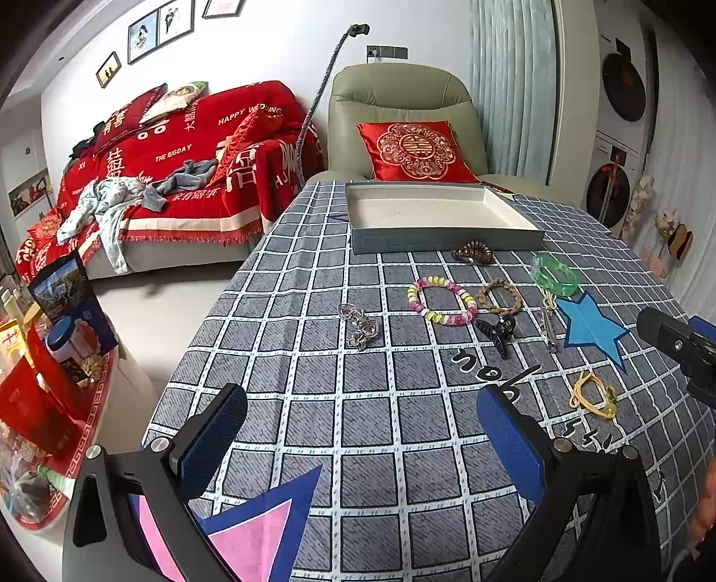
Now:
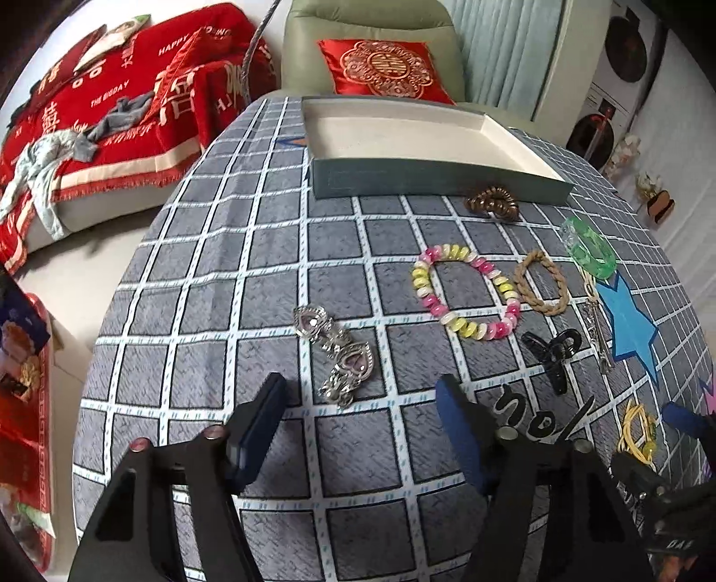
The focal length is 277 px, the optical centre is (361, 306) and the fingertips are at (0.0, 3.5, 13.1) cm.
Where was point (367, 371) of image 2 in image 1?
[375, 333]
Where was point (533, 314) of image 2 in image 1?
[489, 315]
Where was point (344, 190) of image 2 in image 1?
[372, 249]
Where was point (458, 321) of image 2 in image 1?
[430, 313]
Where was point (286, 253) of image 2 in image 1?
[335, 282]
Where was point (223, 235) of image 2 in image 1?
[297, 271]
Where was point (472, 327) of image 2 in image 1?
[439, 317]
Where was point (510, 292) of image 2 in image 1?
[470, 301]
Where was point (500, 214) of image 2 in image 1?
[477, 259]
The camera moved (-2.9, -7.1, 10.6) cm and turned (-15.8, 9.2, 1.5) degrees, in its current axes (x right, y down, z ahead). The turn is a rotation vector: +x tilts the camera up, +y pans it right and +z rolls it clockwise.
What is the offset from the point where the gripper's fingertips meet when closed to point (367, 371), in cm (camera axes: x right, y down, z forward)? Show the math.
Same point in image 1: (375, 333)
Lens distortion: small
With the camera's turn undone = (375, 333) rotated by (15.8, -9.2, -1.5) degrees = (330, 256)
Disparity in y = 256 - 371 = -115 px
Pixels from centre = 256 - 306 = -50 px
Depth = (focal length × move down - pixels from centre × move ahead) / disparity = (277 × (-7.1) - (-50) × 10.6) / (-115) = (-1966.7 - (-530)) / (-115) = -1436.7 / (-115) = 12.5 cm
Right of the camera = (x - centre x) × depth / focal length = (367 - 361) × 12.5 / 277 = 0.3 cm
Down from the camera = (y - centre y) × depth / focal length = (371 - 306) × 12.5 / 277 = 2.9 cm
Offset = (right, down, depth) - fingertips = (0.3, 2.9, 12.5) - (0.0, 3.5, 13.1) = (0.3, -0.6, -0.6) cm
Between the fingers? yes
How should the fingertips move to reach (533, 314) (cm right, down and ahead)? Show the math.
Same point in image 1: (489, 315)
Lens distortion: too large to triangulate
Depth ≈ 15.8 cm
Right of the camera ≈ 11.4 cm
Down from the camera ≈ 0.6 cm
Offset = (right, down, depth) - fingertips = (11.4, 0.6, 15.8) - (0.0, 3.5, 13.1) = (11.4, -2.9, 2.7) cm
Between the fingers? no
